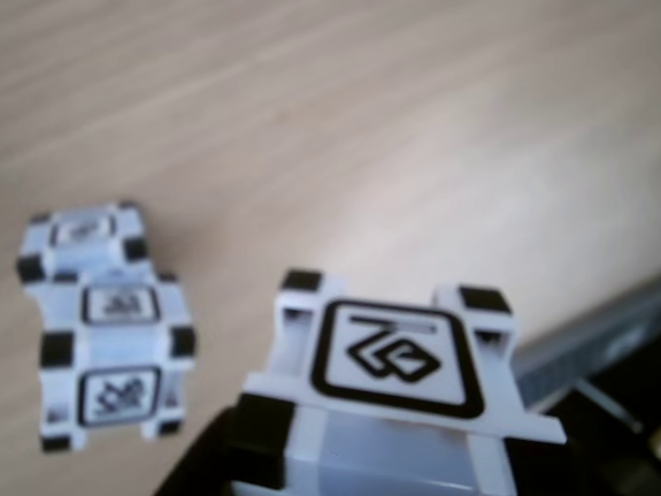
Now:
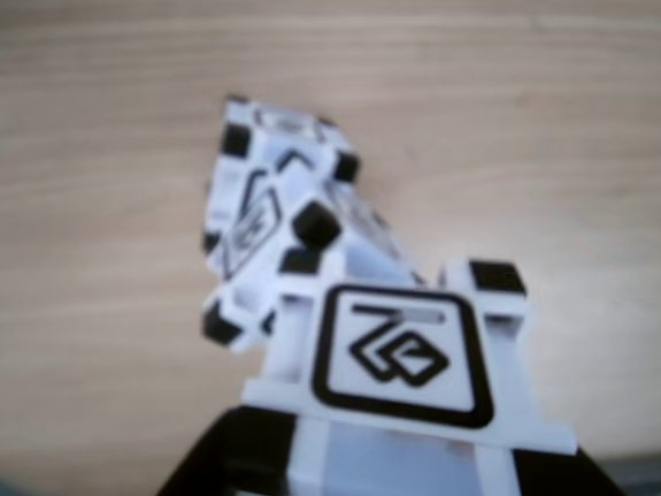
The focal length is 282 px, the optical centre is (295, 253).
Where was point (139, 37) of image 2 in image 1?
[246, 39]
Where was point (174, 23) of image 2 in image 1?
[270, 14]
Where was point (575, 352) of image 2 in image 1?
out of view
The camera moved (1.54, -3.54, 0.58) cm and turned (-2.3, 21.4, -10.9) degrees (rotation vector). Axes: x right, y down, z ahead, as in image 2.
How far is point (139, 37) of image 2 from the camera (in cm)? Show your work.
Match in image 1: (246, 39)
Lens distortion: small
Without the rotation = (246, 39) rotated by (2.3, -21.4, 10.9) degrees = (174, -24)
Parallax in y = -24 - 37 = -61 px
Pixels from centre = -24 - 253 = -277 px
Depth = (focal length · move down - pixels from centre · move ahead) / parallax = (282 · (-3.54) - (-277) · 0.58) / (-61) = (-998.28 - (-160.66)) / (-61) = -837.62 / (-61) = 13.7 cm
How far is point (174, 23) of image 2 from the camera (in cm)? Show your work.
Match in image 1: (270, 14)
Lens distortion: small
Without the rotation = (270, 14) rotated by (2.3, -21.4, 10.9) degrees = (208, -37)
Parallax in y = -37 - 23 = -60 px
Pixels from centre = -37 - 253 = -290 px
Depth = (focal length · move down - pixels from centre · move ahead) / parallax = (282 · (-3.54) - (-290) · 0.58) / (-60) = (-998.28 - (-168.2)) / (-60) = -830.08 / (-60) = 13.8 cm
